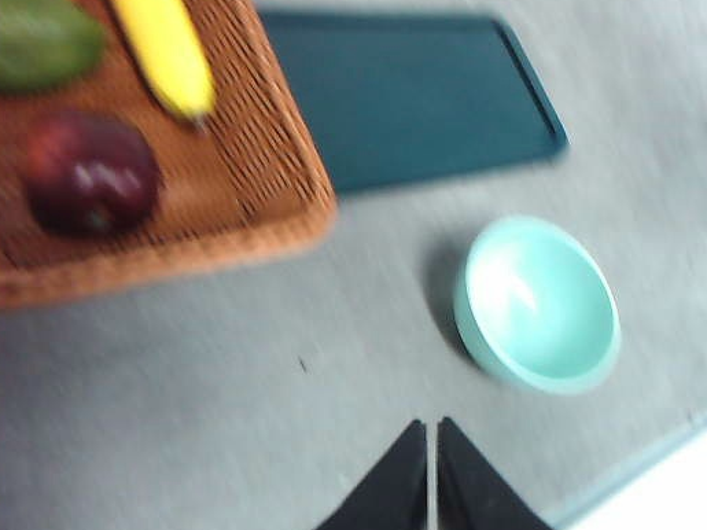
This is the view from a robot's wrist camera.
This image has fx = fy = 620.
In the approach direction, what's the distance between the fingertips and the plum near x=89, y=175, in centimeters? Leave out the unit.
19.5

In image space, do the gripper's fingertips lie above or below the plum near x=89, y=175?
below

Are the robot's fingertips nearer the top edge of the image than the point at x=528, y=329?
no

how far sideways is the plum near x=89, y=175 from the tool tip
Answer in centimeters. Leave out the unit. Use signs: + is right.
-16.6

